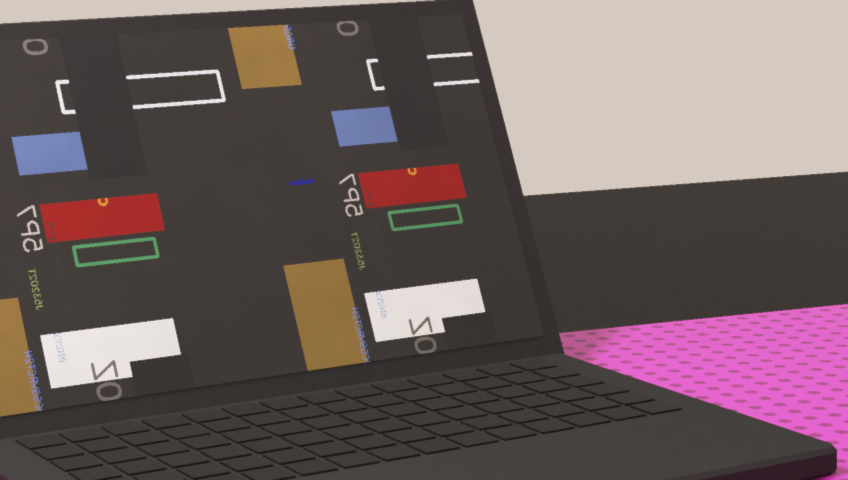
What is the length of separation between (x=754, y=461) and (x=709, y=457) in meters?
0.018

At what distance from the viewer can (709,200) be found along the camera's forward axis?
5423 millimetres

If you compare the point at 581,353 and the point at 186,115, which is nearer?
the point at 186,115

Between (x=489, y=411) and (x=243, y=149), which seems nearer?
(x=489, y=411)

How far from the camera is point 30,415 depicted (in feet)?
3.075

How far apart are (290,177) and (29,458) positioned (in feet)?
0.664

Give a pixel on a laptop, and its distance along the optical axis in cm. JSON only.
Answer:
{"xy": [301, 267], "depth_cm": 102.0}

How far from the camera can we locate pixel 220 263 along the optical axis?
1001 mm

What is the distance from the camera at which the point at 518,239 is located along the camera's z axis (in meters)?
1.081

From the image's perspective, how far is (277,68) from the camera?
3.431 feet

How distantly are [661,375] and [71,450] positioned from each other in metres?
0.311

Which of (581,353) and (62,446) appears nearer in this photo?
(62,446)

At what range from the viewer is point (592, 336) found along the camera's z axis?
1.162 meters

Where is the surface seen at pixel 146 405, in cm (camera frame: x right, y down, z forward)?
(-12.1, 7.2, 96.3)

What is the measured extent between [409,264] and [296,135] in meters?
0.081

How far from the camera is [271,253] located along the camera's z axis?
1.014 m

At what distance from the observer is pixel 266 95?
103.8 centimetres

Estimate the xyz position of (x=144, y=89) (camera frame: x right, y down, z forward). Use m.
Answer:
(-0.127, -0.069, 1.009)
